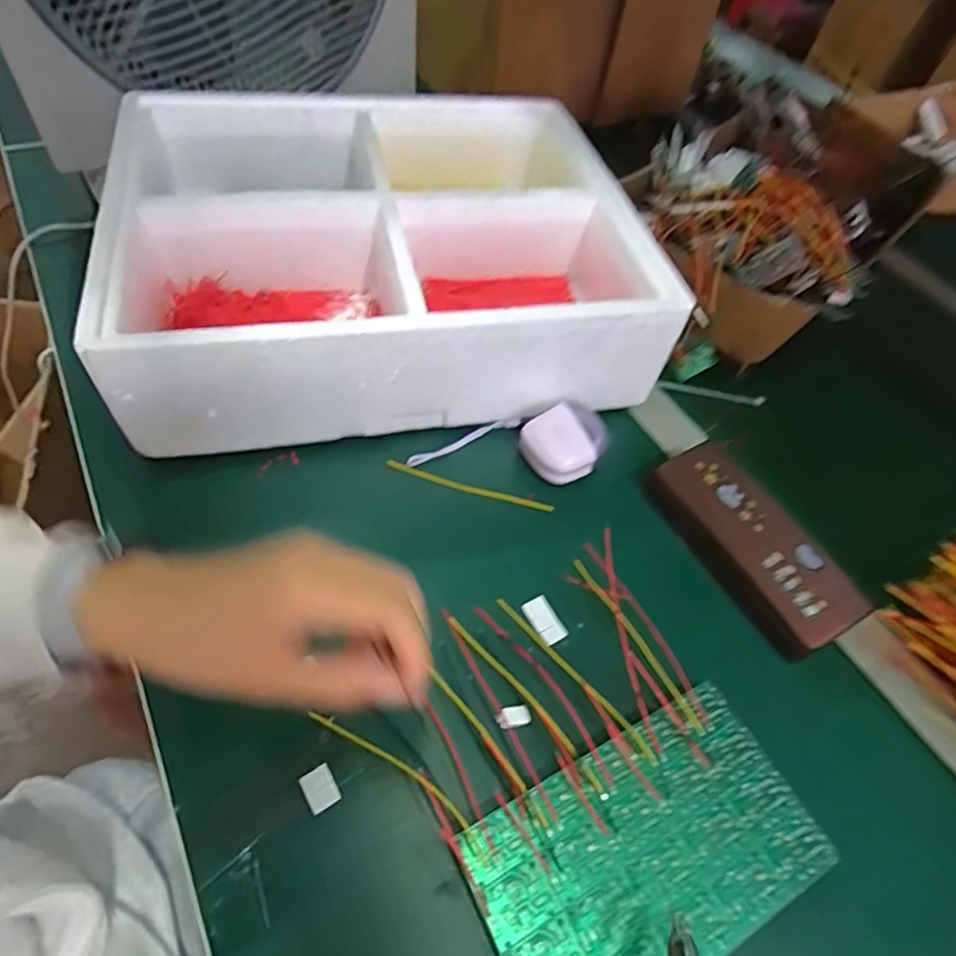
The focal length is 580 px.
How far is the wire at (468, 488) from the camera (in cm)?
42.7
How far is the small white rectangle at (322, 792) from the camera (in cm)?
30.7
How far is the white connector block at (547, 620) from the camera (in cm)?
37.5
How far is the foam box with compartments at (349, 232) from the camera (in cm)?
48.2
